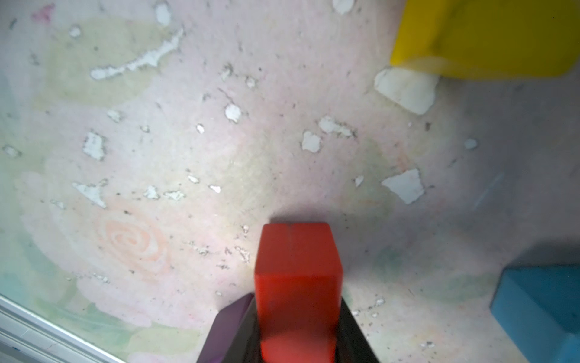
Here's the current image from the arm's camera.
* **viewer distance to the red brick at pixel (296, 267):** 68 mm
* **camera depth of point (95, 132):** 83 mm
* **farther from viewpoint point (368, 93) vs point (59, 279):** point (59, 279)
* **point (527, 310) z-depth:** 81 mm
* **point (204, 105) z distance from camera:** 76 mm
